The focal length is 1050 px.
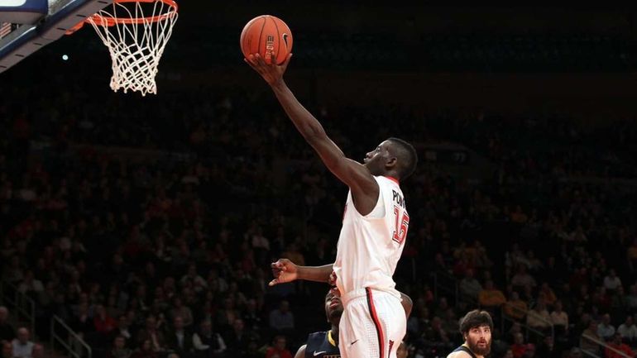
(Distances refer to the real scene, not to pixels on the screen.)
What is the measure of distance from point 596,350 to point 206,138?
27.8ft

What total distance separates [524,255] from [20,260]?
341 inches

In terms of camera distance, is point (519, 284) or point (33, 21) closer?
point (33, 21)

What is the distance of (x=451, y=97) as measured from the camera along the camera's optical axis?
2545 centimetres

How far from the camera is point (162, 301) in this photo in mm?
13523

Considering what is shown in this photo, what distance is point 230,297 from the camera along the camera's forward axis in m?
14.3

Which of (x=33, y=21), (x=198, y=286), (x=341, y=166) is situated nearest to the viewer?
(x=341, y=166)

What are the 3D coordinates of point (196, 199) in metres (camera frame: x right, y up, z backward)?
(-1.97, -0.33, -17.06)

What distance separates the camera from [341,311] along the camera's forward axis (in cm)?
593

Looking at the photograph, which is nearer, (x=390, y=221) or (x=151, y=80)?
(x=390, y=221)

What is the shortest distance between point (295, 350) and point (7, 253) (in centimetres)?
409

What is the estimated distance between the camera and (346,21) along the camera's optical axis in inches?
994

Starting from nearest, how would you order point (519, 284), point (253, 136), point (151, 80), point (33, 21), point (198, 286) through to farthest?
point (33, 21) → point (151, 80) → point (198, 286) → point (519, 284) → point (253, 136)

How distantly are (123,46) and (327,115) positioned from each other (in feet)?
49.0

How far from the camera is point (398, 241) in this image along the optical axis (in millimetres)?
5062

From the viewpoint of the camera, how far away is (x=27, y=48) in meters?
6.79

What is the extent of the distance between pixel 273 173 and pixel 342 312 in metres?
15.0

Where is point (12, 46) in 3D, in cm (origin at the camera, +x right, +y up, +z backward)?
(-199, 86, -688)

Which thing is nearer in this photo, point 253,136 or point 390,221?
point 390,221

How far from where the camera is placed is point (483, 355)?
6.62 meters

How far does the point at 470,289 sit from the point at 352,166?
12187 millimetres

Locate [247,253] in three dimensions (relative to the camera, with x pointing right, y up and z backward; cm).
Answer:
(-104, -110, -1552)

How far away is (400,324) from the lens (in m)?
5.02
